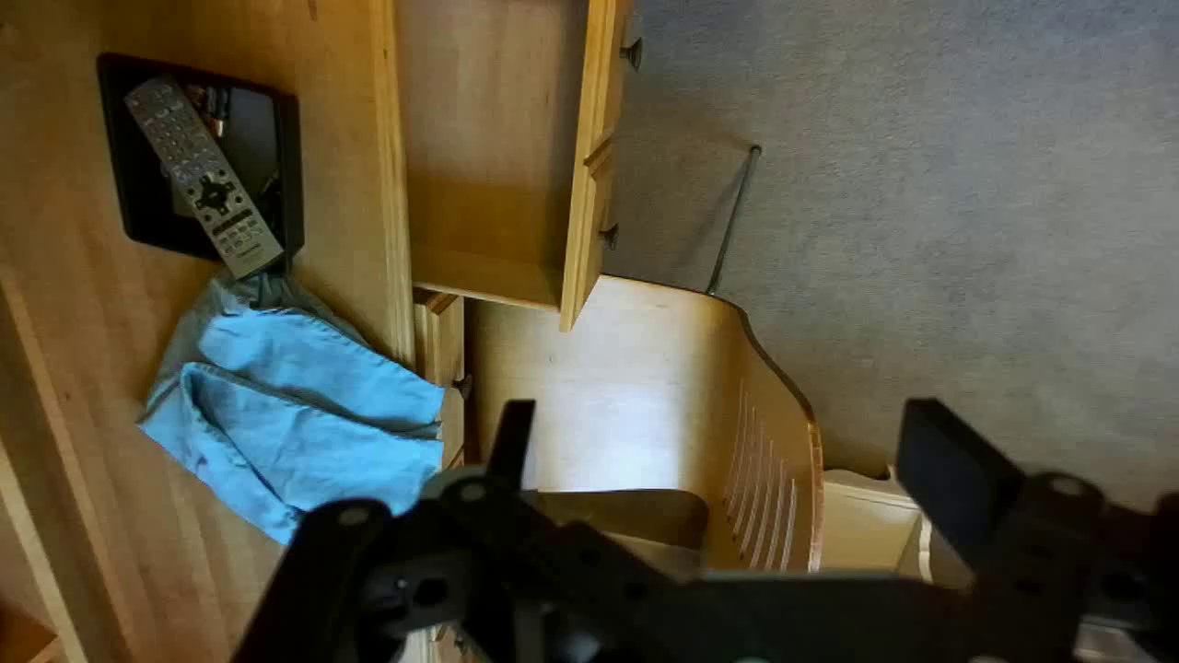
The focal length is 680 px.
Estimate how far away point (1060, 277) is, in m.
1.313
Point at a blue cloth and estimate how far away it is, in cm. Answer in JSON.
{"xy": [292, 417], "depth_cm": 72.3}
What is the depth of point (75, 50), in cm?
62.7
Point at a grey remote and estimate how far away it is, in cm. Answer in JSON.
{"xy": [161, 109], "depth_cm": 59.5}
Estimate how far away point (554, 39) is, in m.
0.698
